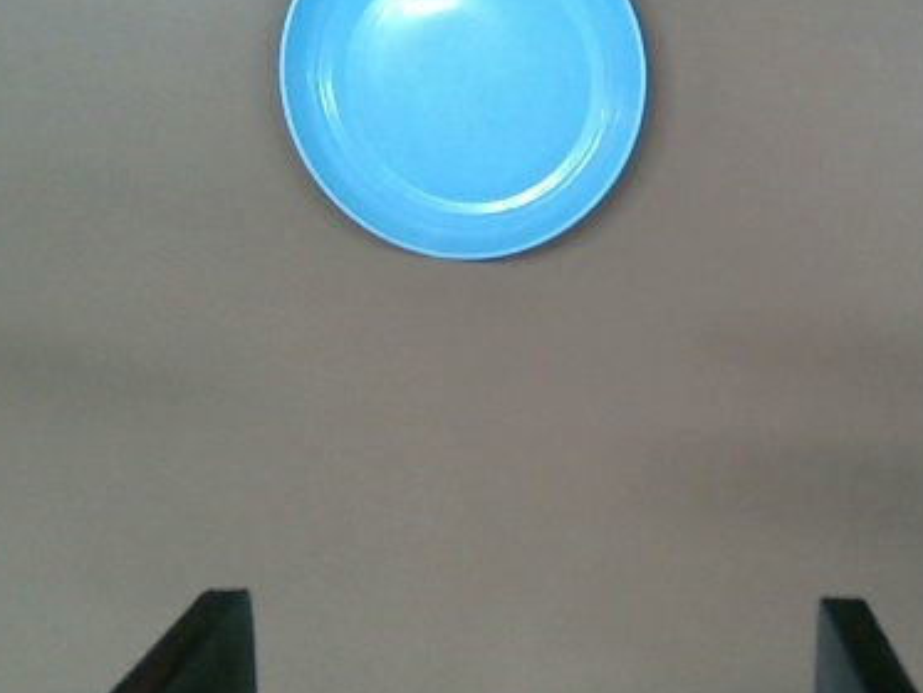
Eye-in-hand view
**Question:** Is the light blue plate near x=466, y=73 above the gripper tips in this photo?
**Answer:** Yes.

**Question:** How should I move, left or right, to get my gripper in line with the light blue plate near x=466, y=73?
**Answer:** Confirmed: left.

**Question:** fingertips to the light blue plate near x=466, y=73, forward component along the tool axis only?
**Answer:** 39.2 centimetres in the pointing direction.

